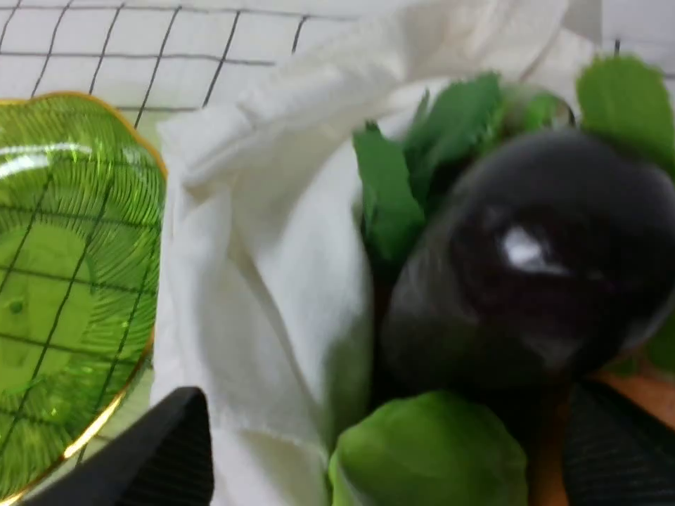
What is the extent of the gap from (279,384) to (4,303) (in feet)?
0.994

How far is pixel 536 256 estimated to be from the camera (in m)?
0.103

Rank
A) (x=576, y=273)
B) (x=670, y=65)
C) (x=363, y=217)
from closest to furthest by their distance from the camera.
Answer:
1. (x=576, y=273)
2. (x=363, y=217)
3. (x=670, y=65)

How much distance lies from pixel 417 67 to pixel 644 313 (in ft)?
0.373

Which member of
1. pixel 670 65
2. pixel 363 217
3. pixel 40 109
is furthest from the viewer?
pixel 40 109

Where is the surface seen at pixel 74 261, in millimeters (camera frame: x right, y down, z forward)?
(-158, 5, 394)

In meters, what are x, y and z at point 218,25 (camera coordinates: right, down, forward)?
(-0.080, -0.153, 0.437)

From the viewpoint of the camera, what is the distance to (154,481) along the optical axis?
3.64 inches

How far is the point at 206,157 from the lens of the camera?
0.600ft

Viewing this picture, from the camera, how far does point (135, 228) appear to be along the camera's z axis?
1.267ft

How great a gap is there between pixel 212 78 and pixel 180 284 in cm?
27.8

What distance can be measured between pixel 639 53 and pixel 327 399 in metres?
0.293

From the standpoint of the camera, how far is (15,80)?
1.568ft

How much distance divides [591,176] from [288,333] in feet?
0.291

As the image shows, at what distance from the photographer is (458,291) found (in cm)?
11.5

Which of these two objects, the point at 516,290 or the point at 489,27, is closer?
the point at 516,290

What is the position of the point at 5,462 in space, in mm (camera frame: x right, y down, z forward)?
(-178, 113, 350)

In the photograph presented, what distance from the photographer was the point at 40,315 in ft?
1.267

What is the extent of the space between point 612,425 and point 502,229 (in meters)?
0.035

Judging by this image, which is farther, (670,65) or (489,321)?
(670,65)

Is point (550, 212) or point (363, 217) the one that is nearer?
point (550, 212)

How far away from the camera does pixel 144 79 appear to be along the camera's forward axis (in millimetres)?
438

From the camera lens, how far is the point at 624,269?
100 mm
